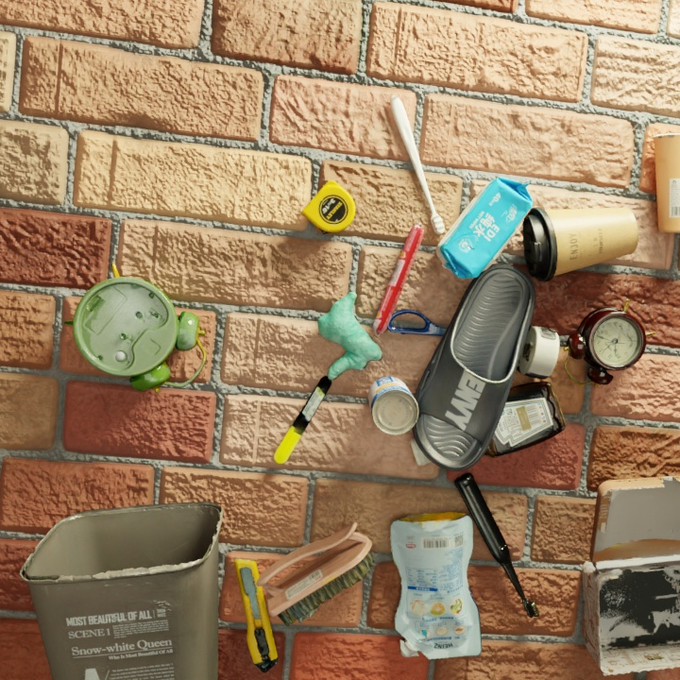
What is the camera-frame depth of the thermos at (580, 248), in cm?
108.3
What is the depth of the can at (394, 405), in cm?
103.9
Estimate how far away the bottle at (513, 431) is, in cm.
110.4
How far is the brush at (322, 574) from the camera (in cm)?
107.8
